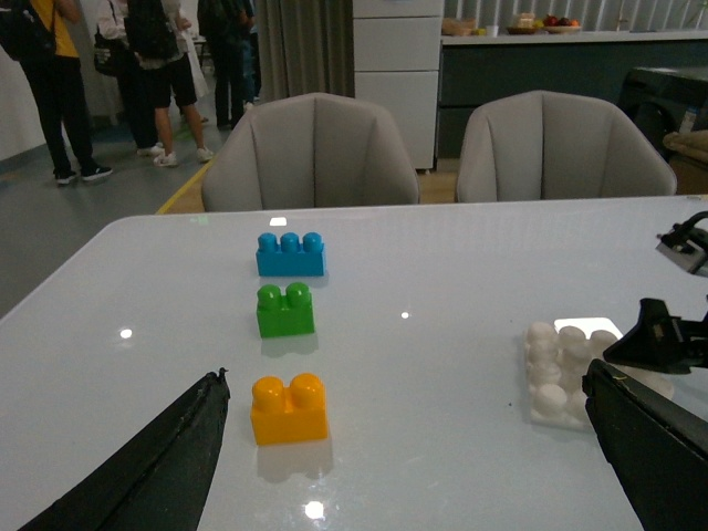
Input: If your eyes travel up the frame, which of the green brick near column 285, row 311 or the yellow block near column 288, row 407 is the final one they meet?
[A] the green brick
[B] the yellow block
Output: [A]
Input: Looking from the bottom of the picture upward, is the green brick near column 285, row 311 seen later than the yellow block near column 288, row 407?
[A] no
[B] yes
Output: [B]
